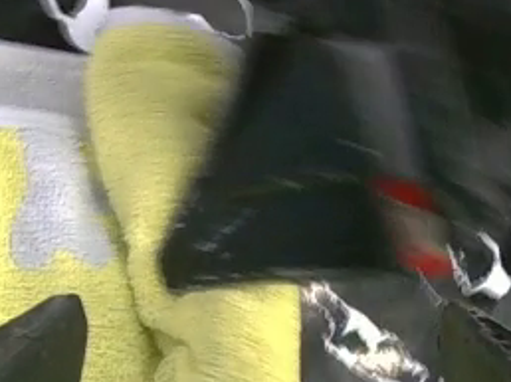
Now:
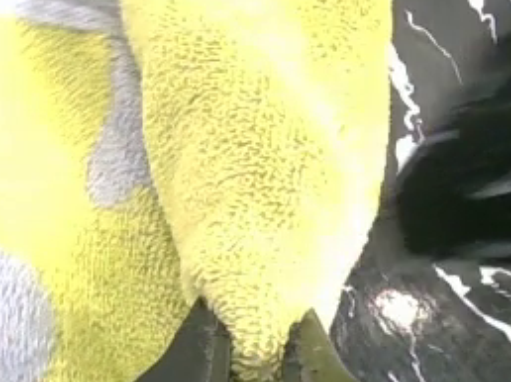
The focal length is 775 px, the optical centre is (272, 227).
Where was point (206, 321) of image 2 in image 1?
moved
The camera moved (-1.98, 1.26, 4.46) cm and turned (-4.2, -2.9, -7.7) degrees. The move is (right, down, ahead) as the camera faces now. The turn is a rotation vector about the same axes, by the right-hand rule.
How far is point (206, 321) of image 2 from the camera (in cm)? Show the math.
Match in image 1: it moved, so can't triangulate
Depth by eye ~ 12.9 cm
